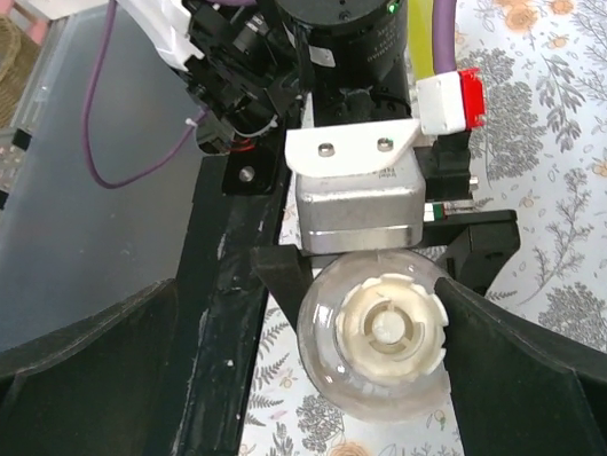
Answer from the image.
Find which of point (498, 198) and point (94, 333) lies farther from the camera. Point (498, 198)
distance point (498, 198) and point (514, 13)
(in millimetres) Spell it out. Two hundred fifteen millimetres
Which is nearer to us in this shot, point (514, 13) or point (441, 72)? Point (441, 72)
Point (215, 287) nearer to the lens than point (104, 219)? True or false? True
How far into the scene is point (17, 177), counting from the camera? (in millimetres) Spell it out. Seven hundred thirty-four millimetres
